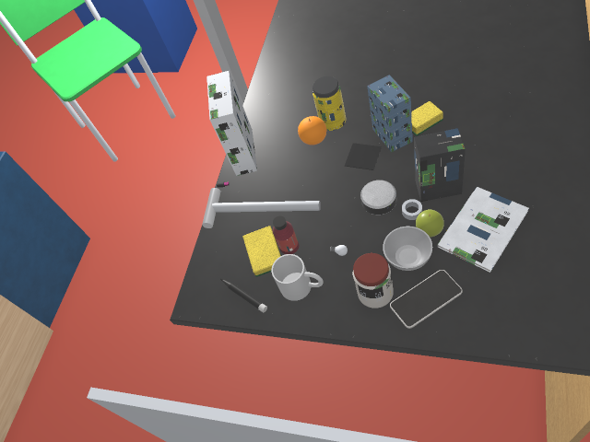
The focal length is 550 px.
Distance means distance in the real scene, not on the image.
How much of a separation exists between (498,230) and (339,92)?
52.3 centimetres

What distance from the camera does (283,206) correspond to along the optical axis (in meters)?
1.373

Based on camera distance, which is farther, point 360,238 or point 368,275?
point 360,238

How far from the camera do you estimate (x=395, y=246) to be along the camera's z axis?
126.0cm

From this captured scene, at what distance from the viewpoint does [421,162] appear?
1203mm

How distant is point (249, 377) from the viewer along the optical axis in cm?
207.0

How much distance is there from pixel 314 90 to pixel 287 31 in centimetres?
47.5

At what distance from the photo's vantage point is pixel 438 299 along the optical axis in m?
1.172

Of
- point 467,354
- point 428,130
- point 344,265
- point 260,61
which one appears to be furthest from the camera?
point 260,61

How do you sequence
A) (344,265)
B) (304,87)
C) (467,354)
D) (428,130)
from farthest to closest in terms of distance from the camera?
(304,87) > (428,130) > (344,265) > (467,354)

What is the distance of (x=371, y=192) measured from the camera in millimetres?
1326

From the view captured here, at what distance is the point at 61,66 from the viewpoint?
103.16 inches

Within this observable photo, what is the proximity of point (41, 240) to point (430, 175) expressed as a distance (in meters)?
1.727

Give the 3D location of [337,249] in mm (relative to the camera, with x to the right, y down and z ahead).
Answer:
(99, 65, 1274)

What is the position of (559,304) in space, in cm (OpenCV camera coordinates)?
(53.8, 17.0, 112.3)

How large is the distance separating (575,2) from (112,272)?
2043mm

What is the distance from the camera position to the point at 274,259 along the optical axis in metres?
1.292

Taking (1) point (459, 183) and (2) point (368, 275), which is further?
(1) point (459, 183)

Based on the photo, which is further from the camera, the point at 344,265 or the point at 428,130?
the point at 428,130

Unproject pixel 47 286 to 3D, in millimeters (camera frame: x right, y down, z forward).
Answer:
(-1052, 280, 2341)

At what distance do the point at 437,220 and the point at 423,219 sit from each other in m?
0.030

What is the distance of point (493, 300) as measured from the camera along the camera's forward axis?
115.5 cm

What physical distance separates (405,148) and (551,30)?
0.571m
